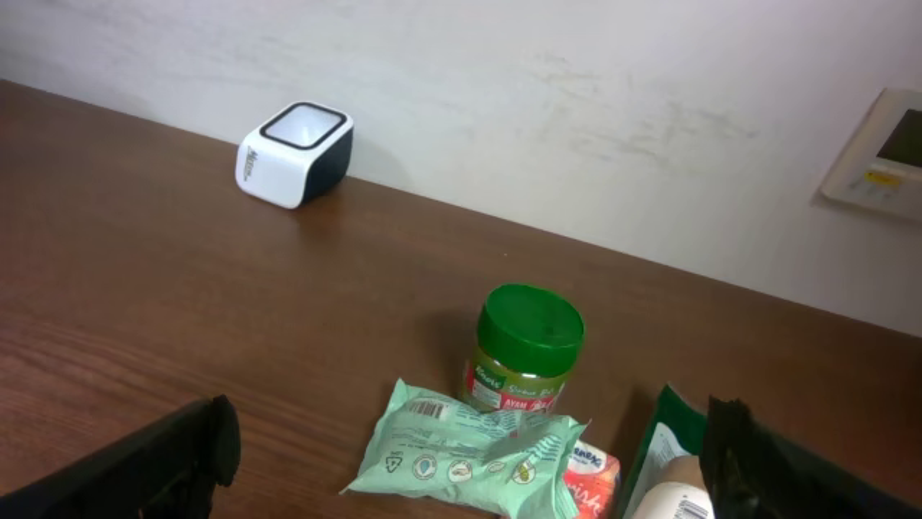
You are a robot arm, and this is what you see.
Exceeds 2.3 cm in width: the green-lidded jar?
[1] Yes
[2] No

1

At what distance from the camera does the white barcode scanner appear?
[1] 79.8 cm
[2] 50.5 cm

2

how far away is the green-lidded jar from the camera in this shot
[1] 6.7 cm
[2] 3.2 cm
[3] 13.7 cm
[4] 28.1 cm

4

Give me the range from the camera to the thin green packet.
[1] 24.4 cm
[2] 12.7 cm

1

What is the real-world size of the green-lidded jar at its longest?
[1] 8.1 cm
[2] 5.1 cm
[3] 3.3 cm

1

